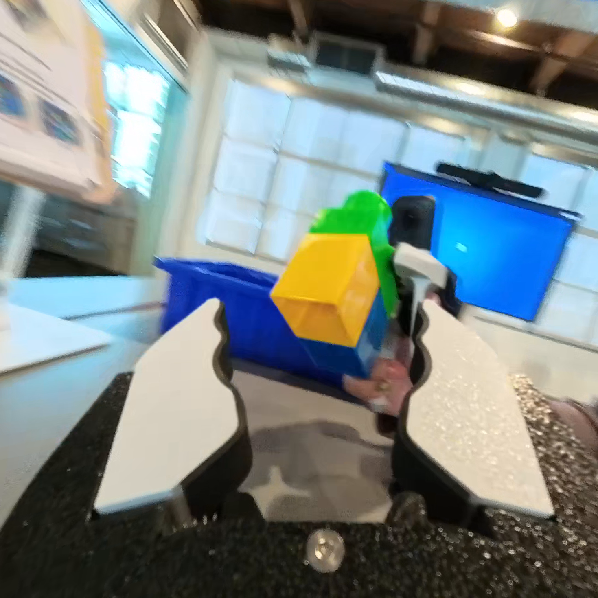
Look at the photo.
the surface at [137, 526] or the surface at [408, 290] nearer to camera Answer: Between the surface at [137, 526] and the surface at [408, 290], the lens is nearest to the surface at [137, 526].
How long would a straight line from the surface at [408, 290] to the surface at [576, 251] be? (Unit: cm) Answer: The Euclidean distance from the surface at [408, 290] to the surface at [576, 251] measures 482.1 centimeters.
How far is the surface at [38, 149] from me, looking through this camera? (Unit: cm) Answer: The distance from the camera to the surface at [38, 149] is 36.8 centimeters.
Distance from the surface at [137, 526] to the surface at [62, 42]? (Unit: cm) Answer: The straight-line distance between the surface at [62, 42] and the surface at [137, 526] is 52.6 centimeters.
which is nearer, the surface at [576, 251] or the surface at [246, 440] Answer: From the camera's viewpoint, the closer of the surface at [576, 251] and the surface at [246, 440] is the surface at [246, 440].
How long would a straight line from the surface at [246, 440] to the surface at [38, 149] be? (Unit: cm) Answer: In the real scene, the surface at [246, 440] and the surface at [38, 149] are separated by 42.9 centimeters, point to point.
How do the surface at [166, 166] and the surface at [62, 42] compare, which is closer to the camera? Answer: For the surface at [166, 166] versus the surface at [62, 42], closer to the camera is the surface at [62, 42].
